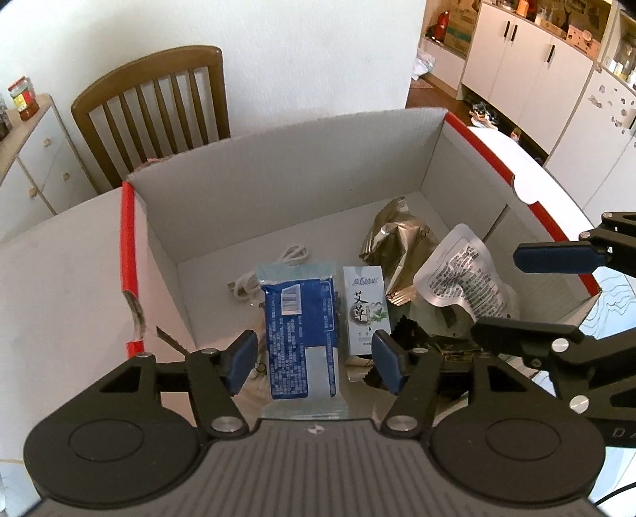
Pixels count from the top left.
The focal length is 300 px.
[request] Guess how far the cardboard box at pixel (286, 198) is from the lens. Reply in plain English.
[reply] Measured from the camera, the cardboard box at pixel (286, 198) is 253 mm away.
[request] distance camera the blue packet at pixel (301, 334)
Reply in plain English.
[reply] The blue packet at pixel (301, 334) appears at a camera distance of 172 mm.
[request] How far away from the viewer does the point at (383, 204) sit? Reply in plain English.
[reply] Judging by eye, the point at (383, 204) is 305 mm from the camera.
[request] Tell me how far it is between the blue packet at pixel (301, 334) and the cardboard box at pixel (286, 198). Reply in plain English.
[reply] Straight-line distance, the blue packet at pixel (301, 334) to the cardboard box at pixel (286, 198): 129 mm.
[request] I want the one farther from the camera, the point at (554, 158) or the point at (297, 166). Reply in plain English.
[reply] For the point at (554, 158) versus the point at (297, 166), the deeper object is the point at (554, 158).
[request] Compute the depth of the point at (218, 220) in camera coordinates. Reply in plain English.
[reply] The camera sees the point at (218, 220) at a depth of 240 mm.
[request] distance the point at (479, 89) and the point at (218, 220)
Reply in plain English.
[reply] A string stretched from the point at (479, 89) to the point at (218, 220) would measure 2494 mm.
